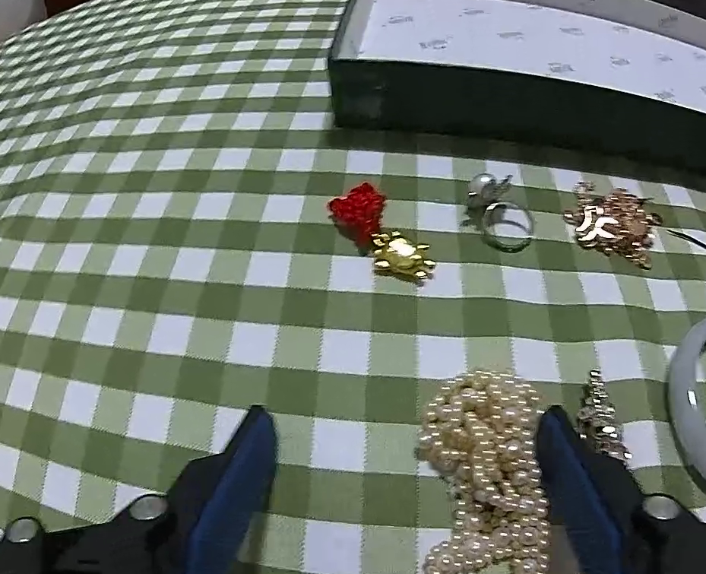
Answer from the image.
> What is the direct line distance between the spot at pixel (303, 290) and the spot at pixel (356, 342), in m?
Roughly 0.026 m.
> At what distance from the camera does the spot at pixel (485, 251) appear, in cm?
The depth is 16.1 cm.
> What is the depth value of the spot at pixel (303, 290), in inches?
Roughly 6.1 in.
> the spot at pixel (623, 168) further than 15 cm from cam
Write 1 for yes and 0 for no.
1
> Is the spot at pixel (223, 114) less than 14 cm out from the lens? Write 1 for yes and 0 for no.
0
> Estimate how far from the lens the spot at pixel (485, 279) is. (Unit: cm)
About 15.4 cm from the camera.
